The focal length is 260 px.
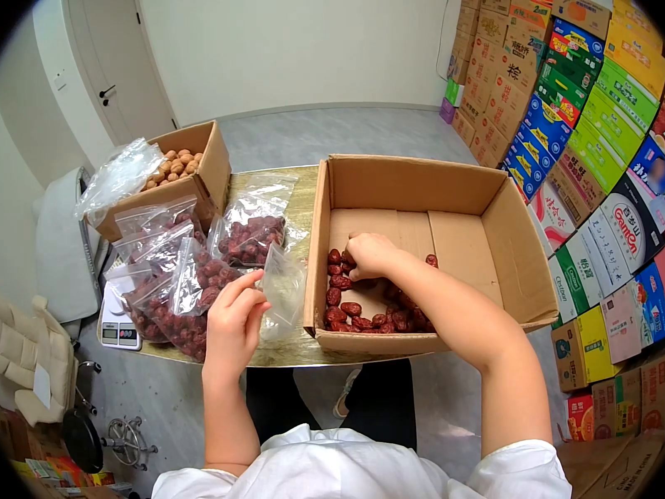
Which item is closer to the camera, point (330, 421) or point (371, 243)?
point (371, 243)

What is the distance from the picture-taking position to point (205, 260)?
0.420 metres

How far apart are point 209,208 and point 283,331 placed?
31.7 cm

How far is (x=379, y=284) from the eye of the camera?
0.482 metres

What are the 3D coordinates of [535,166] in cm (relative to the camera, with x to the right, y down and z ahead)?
(129.2, -53.3, 118.7)

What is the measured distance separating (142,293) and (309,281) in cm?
33.0

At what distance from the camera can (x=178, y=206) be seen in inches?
18.49

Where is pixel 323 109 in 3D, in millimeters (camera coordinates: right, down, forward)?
(-98, -1431, 2342)

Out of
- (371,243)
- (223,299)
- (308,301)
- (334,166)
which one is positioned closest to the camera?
(223,299)

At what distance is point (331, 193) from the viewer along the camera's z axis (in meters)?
0.554

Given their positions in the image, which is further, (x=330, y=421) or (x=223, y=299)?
(x=330, y=421)

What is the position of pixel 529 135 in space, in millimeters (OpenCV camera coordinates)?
(1294, -759, 1187)

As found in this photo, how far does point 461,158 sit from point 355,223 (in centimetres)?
179.3

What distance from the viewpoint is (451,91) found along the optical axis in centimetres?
194.6

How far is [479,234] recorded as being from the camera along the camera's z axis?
55.8cm

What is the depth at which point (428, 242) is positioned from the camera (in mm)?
555

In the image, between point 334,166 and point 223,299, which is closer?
point 223,299

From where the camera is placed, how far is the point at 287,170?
2.313 feet

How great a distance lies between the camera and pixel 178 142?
0.576m

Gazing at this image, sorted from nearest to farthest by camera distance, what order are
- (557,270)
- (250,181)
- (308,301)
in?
(308,301) < (250,181) < (557,270)

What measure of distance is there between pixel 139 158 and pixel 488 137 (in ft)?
7.173

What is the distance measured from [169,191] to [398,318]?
501mm

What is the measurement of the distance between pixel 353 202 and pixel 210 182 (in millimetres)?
329
